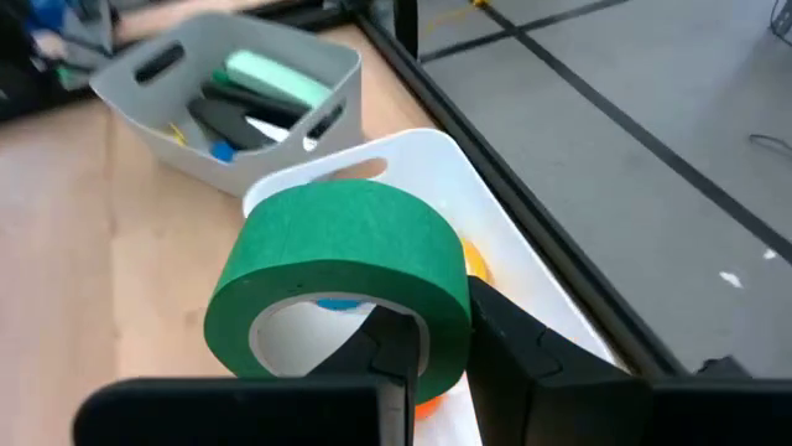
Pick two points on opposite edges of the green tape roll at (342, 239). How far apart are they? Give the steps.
True size ~ 5.1 cm
Edge pixels: (226, 267), (468, 302)
Apparent size = sqrt((468 - 226)**2 + (302 - 267)**2) = 245 px
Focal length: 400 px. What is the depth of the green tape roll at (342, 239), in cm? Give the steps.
Distance from the camera = focal length * true size / apparent size = 400 * 5.1 / 245 = 8.3 cm
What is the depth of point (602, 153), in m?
1.579
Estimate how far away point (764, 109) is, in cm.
168.0
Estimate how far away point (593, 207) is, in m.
1.424
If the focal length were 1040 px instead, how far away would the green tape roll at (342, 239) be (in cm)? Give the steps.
Distance from the camera = focal length * true size / apparent size = 1040 * 5.1 / 245 = 21.6 cm
